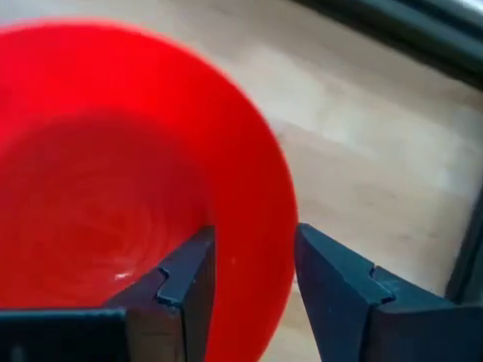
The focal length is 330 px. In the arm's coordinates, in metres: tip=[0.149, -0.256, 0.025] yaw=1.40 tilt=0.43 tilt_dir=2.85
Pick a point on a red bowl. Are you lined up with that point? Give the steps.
Red bowl: pixel (88, 146)
Where the gripper would land: (250, 232)
Error right in the picture ≈ -0.067 m
Error up in the picture ≈ 0.035 m
Picture right, in the arm's axes = (cos(yaw), sin(yaw)) = (cos(1.40), sin(1.40)) = (0.170, 0.985)
Picture up, in the arm's axes = (-sin(yaw), cos(yaw)) = (-0.985, 0.170)
Move = error right × picture right + error up × picture up = -0.067 × (0.170, 0.985) + 0.035 × (-0.985, 0.170) = (-0.046, -0.060) m
New position = tip + move = (0.149, -0.256) + (-0.046, -0.060) = (0.103, -0.316) m
Length of the move = √((-0.046)² + (-0.060)²) = 0.076 m
Lined up (within 0.02 m)? 0.076 ≥ 0.02, so no
